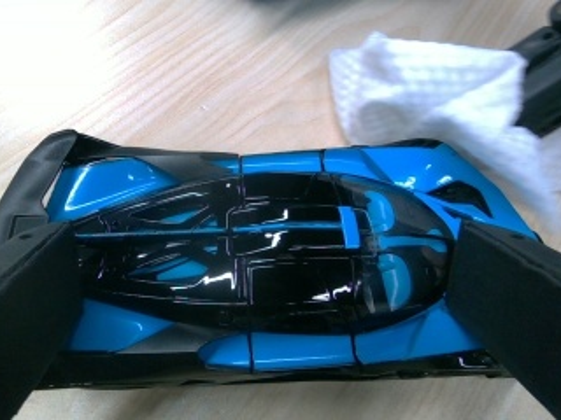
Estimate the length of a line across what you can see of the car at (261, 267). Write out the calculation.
Physical size ≈ 5.8 cm
Opposite edges: (258, 380), (264, 155)
Size in the image = √((264 − 258)² + (380 − 155)²) = 225 px
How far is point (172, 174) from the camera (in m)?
0.11
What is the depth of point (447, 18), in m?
0.19
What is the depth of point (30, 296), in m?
0.07
